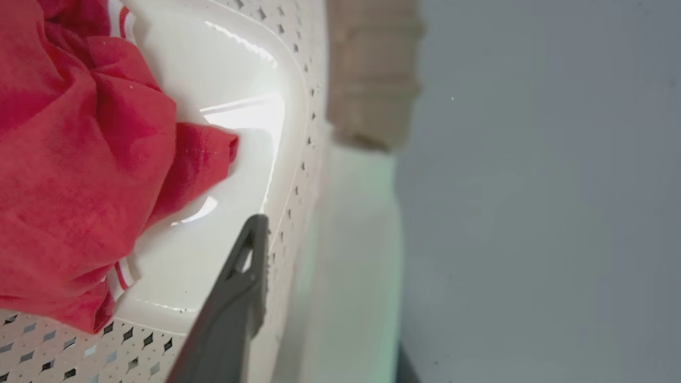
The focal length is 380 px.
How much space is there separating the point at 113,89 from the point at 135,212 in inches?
3.16

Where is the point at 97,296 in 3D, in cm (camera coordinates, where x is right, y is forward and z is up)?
(-17.7, 24.9, -7.7)

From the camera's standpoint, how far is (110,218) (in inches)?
8.52

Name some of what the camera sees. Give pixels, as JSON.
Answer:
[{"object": "pale handle", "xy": [349, 252]}]

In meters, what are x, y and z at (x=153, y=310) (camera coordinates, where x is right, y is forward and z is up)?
(-0.153, 0.286, -0.097)

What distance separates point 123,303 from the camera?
10.91 inches

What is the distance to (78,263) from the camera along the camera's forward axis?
0.694ft

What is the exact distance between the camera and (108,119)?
0.734 ft

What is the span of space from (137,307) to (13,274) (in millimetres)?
104

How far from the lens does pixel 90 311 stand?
9.62 inches

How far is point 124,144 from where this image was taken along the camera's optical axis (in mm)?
229

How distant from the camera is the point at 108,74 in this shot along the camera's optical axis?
0.22 meters

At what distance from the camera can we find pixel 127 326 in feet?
0.88
